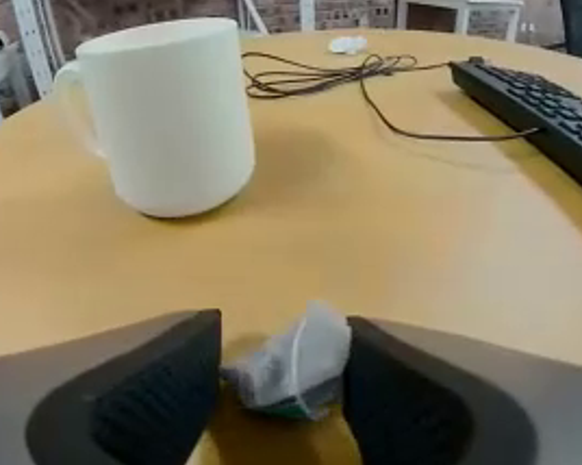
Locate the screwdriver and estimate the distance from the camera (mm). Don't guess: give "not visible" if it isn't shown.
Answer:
not visible
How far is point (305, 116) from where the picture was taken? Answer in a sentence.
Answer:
The estimated depth of point (305, 116) from the camera is 263 mm.
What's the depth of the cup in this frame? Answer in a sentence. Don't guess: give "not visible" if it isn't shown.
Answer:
Relative to the camera, the cup sits at a depth of 128 mm.
